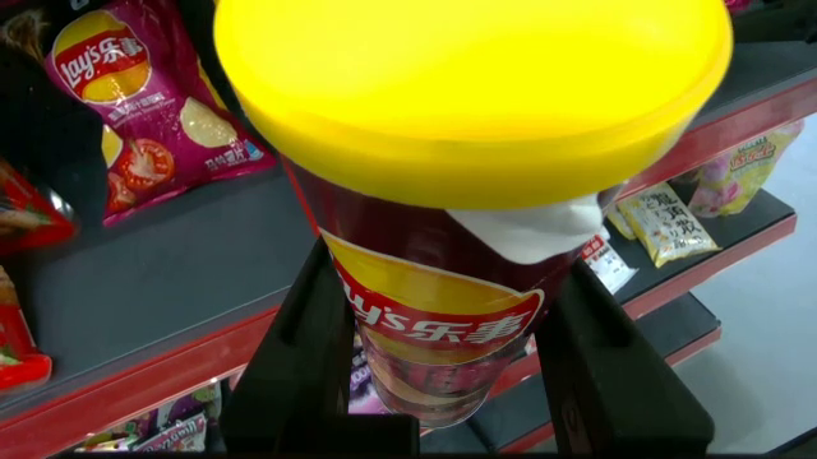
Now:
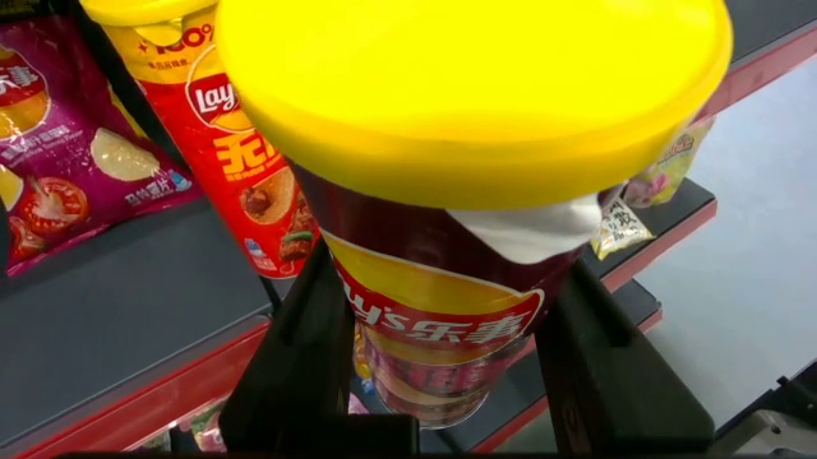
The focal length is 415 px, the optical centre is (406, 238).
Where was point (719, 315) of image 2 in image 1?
[787, 342]
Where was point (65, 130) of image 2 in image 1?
[161, 97]
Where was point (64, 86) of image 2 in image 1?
[162, 57]
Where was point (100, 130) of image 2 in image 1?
[189, 99]
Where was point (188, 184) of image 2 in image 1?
[260, 154]
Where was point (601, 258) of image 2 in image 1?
[658, 266]
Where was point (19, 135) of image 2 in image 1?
[124, 99]
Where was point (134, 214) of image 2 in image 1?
[211, 179]
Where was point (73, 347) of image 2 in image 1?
[155, 292]
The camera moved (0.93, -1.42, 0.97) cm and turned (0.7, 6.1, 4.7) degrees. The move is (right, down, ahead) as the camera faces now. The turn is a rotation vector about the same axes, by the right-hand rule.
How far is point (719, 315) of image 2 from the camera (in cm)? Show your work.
Same point in image 1: (787, 342)
Lens distortion: small
Without the rotation = (787, 342) rotated by (-0.7, -6.1, -4.7) degrees = (720, 311)
Shift in y = 311 - 315 = -4 px, too small to triangulate
Depth ≈ 130.5 cm
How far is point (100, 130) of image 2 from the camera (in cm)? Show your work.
Same point in image 1: (189, 99)
Lens distortion: small
Without the rotation = (189, 99) rotated by (-0.7, -6.1, -4.7) degrees = (119, 117)
Shift in x = 119 - 100 = 19 px
Pixels from centre = 119 - 406 = -287 px
Depth = (focal length × move right - pixels from centre × move ahead) / shift = (415 × 0.93 - (-287) × 0.97) / 19 = (385.95 - (-278.39)) / 19 = 664.34 / 19 = 35.0 cm
